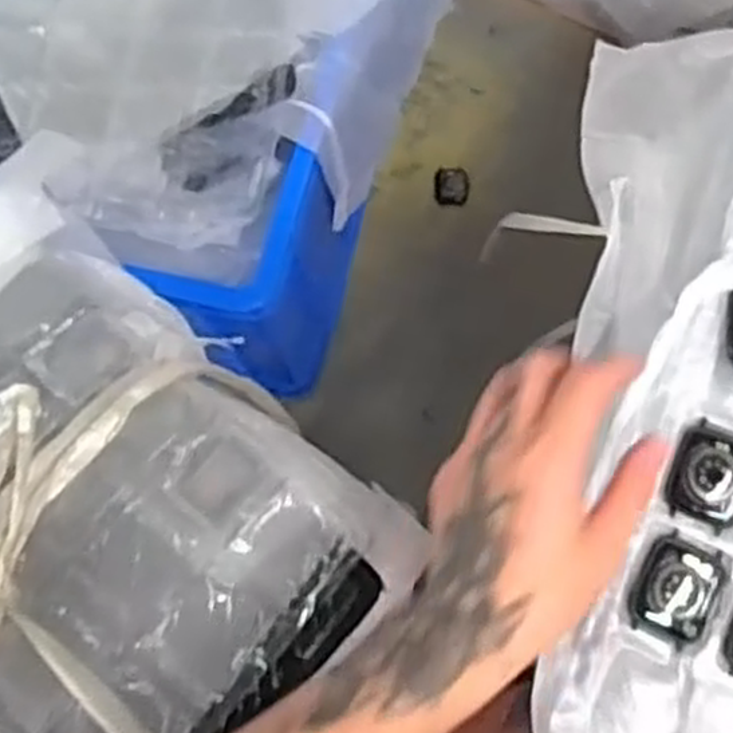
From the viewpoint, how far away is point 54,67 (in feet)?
2.745

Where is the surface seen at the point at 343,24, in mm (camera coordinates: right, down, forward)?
(-19, -293, 850)

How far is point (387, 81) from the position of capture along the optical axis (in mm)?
936

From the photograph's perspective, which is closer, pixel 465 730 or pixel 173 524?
pixel 173 524

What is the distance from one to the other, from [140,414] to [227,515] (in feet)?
0.283

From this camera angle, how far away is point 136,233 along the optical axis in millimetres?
841

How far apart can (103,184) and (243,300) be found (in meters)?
0.141

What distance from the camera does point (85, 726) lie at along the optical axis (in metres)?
0.580

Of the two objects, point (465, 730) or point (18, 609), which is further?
point (465, 730)

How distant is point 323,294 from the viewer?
103.3 centimetres

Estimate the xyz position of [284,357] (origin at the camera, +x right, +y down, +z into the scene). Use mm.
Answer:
(-77, -12, 1000)

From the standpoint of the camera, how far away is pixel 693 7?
38.98 inches

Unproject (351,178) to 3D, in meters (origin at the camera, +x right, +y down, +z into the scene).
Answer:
(-0.012, -0.168, 0.898)

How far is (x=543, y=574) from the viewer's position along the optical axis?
416mm

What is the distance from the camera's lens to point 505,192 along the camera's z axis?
1.109 meters

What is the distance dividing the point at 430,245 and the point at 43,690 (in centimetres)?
64.6

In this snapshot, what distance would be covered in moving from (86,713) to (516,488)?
29.5 cm

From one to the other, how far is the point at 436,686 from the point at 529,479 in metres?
0.087

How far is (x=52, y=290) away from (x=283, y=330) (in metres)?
0.326

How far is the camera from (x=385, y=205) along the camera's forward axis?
1113 millimetres
